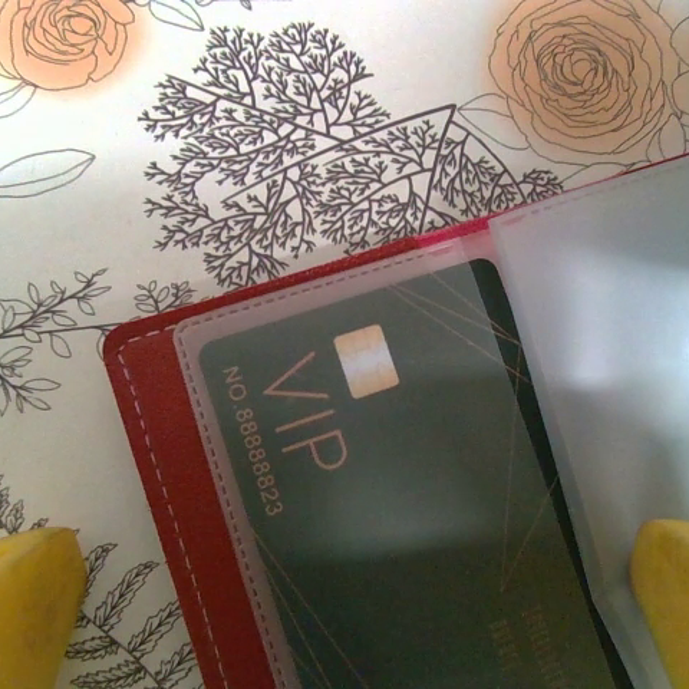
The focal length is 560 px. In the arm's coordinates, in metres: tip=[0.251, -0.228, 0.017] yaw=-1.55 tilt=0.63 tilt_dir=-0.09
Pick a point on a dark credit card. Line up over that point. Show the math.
Dark credit card: pixel (385, 531)
Where the gripper would land: (357, 550)
Error right in the picture ≈ 0.004 m
Error up in the picture ≈ 0.004 m
Picture right, in the arm's axes = (cos(yaw), sin(yaw)) = (cos(-1.55), sin(-1.55)) = (0.021, -1.000)
Picture up, in the arm's axes = (-sin(yaw), cos(yaw)) = (1.000, 0.021)
Move = error right × picture right + error up × picture up = 0.004 × (0.021, -1.000) + 0.004 × (1.000, 0.021) = (0.004, -0.004) m
New position = tip + move = (0.251, -0.228) + (0.004, -0.004) = (0.255, -0.232) m
Length of the move = √(0.004² + (-0.004)²) = 0.006 m
Lined up before the move (within 0.02 m)? 0.006 < 0.02, so yes
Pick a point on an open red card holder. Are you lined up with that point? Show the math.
Open red card holder: pixel (162, 474)
Where the gripper would land: (357, 550)
Error right in the picture ≈ -0.032 m
Error up in the picture ≈ 0.014 m
Picture right, in the arm's axes = (cos(yaw), sin(yaw)) = (cos(-1.55), sin(-1.55)) = (0.021, -1.000)
Picture up, in the arm's axes = (-sin(yaw), cos(yaw)) = (1.000, 0.021)
Move = error right × picture right + error up × picture up = -0.032 × (0.021, -1.000) + 0.014 × (1.000, 0.021) = (0.013, 0.032) m
New position = tip + move = (0.251, -0.228) + (0.013, 0.032) = (0.264, -0.196) m
Length of the move = √(0.013² + 0.032²) = 0.035 m
Lined up (within 0.02 m)? 0.035 ≥ 0.02, so no
